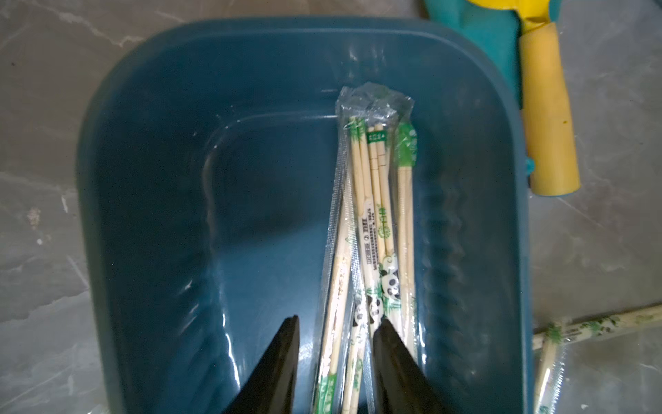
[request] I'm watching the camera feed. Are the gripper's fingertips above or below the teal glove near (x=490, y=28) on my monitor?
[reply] below
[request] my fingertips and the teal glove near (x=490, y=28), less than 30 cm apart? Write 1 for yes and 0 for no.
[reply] 1
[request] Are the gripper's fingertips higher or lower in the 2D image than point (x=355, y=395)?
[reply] higher
